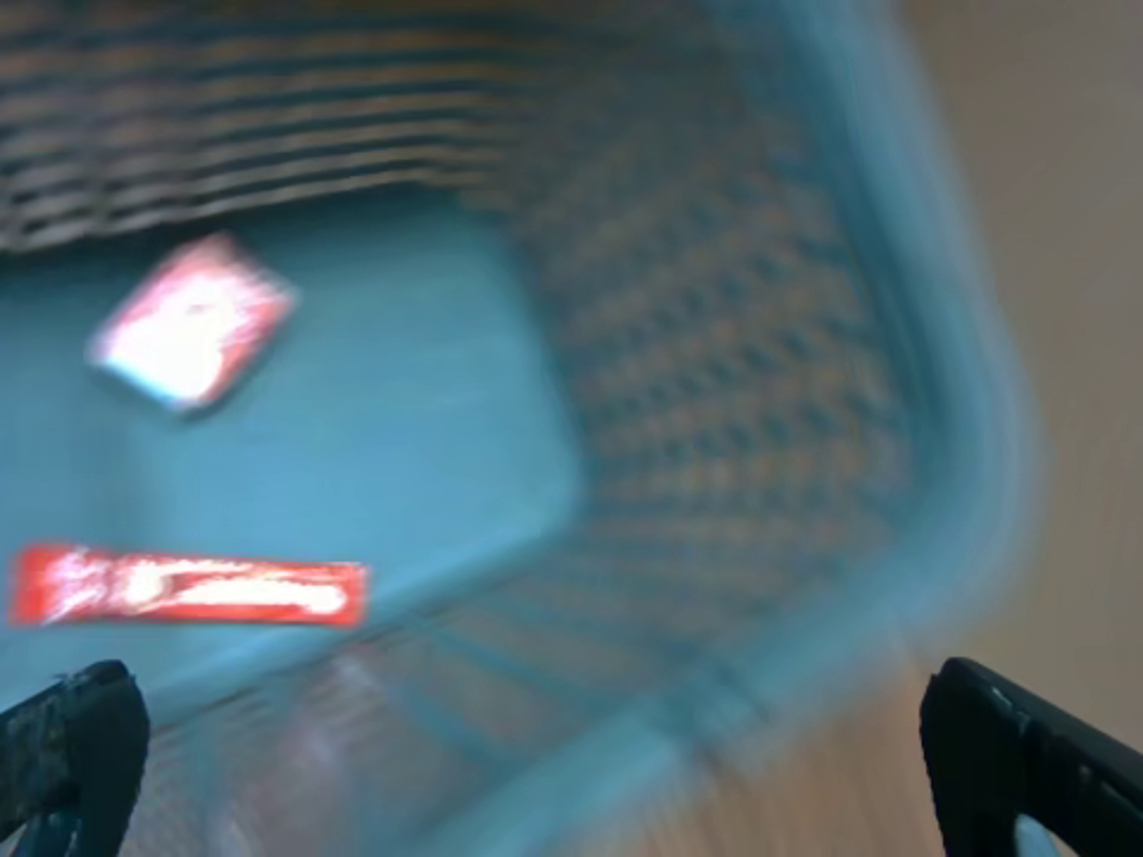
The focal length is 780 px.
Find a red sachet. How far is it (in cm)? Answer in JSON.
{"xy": [77, 584], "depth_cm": 35.6}
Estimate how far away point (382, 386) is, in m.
0.44
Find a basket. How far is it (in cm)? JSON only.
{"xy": [627, 403], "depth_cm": 42.4}
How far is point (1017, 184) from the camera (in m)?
0.50
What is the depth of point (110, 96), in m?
0.30
